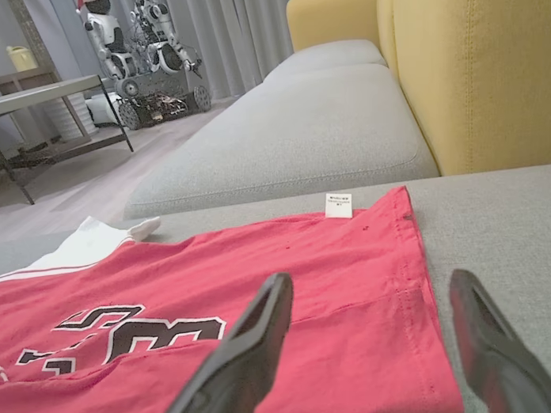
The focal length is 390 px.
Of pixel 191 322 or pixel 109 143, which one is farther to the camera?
pixel 109 143

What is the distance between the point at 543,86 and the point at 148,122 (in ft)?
10.648

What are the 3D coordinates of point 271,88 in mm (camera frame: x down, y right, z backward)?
(-376, -7, -1339)

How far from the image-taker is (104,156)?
9.100 ft

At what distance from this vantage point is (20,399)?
0.260 meters

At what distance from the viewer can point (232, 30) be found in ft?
12.138

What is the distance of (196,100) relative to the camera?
11.362 ft

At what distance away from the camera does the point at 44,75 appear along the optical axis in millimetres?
3137

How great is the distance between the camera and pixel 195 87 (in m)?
3.510

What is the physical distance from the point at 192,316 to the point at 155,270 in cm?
8.4

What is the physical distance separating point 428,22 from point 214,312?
1.941 ft

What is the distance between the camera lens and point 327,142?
0.703m

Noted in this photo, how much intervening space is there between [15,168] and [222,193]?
2.471m

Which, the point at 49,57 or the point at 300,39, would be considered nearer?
the point at 300,39

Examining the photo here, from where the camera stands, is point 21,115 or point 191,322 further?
point 21,115

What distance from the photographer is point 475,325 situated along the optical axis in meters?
0.079

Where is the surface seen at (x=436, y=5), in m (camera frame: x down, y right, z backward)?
(-0.291, 0.230, -0.560)
